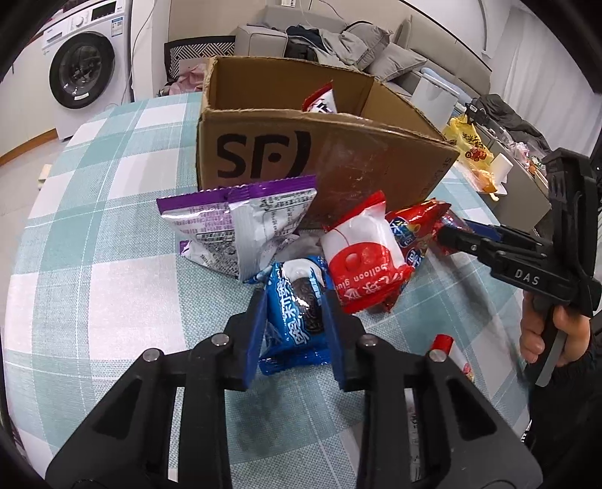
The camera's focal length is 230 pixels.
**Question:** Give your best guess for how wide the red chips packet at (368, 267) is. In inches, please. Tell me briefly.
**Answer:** Just about 2.1 inches.

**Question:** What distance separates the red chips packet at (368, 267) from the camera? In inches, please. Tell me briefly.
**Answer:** 5.9 inches from the camera.

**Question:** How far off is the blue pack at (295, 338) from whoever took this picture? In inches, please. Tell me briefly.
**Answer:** Estimated at 4.6 inches.

